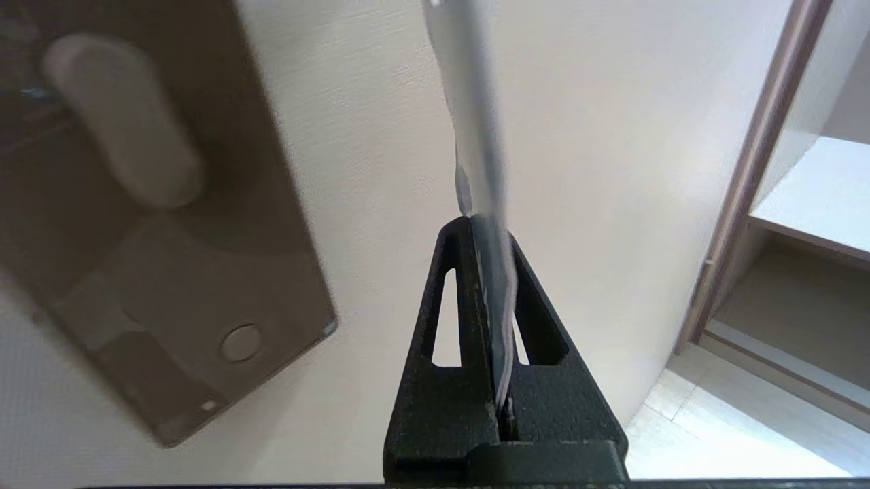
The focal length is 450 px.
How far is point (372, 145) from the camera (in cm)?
22.8
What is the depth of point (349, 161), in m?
0.222
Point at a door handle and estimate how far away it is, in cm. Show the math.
Pixel: (123, 122)
Opposite edges: (95, 141), (166, 92)
Apparent span = sqrt((166 - 95)^2 + (141 - 92)^2) = 86 px
Actual span ≈ 2.4 cm
Depth = focal length * actual span / apparent span = 450 * 2.4 / 86 = 12.6 cm
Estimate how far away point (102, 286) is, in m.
0.142
